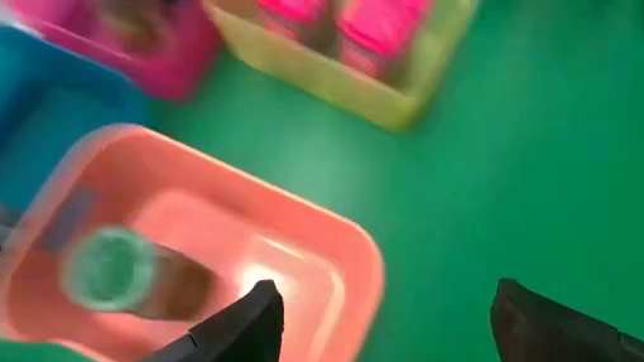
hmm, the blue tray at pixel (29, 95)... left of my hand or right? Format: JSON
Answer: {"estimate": "left"}
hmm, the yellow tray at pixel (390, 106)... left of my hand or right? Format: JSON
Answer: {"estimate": "right"}
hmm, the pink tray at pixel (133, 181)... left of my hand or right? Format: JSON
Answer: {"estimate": "left"}
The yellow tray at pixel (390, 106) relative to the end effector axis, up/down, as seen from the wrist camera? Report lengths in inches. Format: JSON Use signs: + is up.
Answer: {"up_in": 1.5}
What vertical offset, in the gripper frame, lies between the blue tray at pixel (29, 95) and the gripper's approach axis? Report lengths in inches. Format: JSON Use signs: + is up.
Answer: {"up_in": 1.8}
